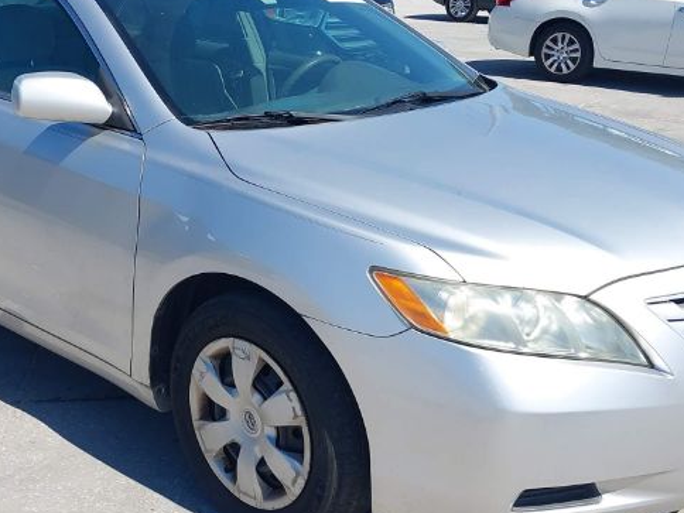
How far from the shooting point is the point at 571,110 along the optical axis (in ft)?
13.0

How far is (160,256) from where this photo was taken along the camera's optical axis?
2924 mm

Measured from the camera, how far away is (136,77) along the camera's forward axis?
10.4ft

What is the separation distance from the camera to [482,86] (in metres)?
3.99

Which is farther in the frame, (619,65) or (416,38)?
(619,65)

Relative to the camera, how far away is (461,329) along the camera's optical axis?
244 cm

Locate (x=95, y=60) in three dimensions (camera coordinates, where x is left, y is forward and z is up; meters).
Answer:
(0.81, 3.26, 0.65)

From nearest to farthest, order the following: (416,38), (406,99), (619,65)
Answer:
(406,99)
(416,38)
(619,65)

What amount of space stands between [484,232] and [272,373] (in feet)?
2.29

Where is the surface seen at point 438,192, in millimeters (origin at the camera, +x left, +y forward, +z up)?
(-261, 2763, 173)

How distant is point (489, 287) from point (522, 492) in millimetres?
508

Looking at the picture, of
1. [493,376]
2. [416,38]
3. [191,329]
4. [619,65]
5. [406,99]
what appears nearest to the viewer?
[493,376]

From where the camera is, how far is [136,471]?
130 inches

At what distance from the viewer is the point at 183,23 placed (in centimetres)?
346

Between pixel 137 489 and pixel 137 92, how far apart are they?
126 centimetres

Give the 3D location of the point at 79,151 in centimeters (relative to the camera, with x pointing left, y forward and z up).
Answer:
(84, 319, 34)

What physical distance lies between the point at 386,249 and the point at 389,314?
168mm

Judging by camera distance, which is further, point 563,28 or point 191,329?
point 563,28

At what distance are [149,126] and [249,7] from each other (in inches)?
35.0

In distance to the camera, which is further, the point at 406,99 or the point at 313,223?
the point at 406,99

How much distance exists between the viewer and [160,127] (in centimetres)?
305

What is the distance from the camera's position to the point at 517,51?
11.7 metres

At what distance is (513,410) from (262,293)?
751mm
